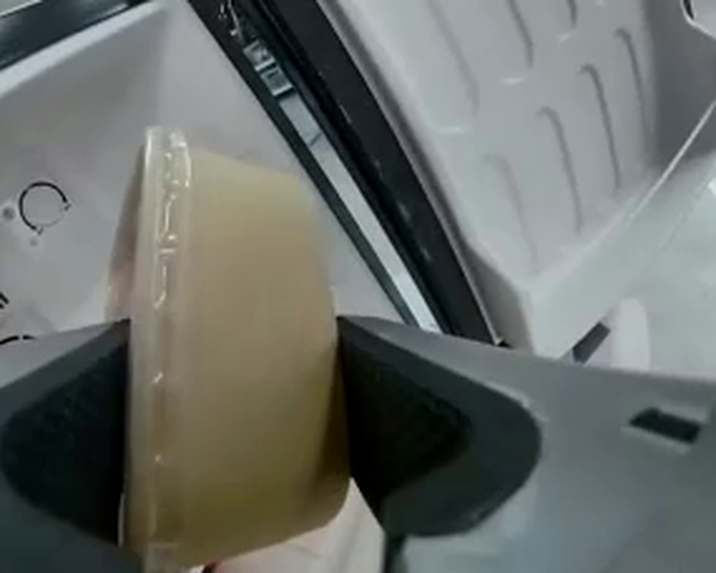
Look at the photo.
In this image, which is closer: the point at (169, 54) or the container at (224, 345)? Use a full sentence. From the camera's viewpoint, the closer of the point at (169, 54) and the container at (224, 345) is the container at (224, 345).
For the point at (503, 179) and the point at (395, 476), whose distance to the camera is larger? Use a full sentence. Out of the point at (503, 179) and the point at (395, 476), the one further from the camera is the point at (503, 179).
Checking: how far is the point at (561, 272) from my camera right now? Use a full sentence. The point at (561, 272) has a depth from the camera of 15.3 inches.
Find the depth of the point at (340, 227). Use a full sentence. The point at (340, 227) appears at a camera distance of 11.0 inches.
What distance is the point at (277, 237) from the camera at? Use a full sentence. From where the picture was taken, the point at (277, 237) is about 4.2 inches away.
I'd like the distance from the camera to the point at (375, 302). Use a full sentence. In camera coordinates, the point at (375, 302) has a depth of 13.2 inches.
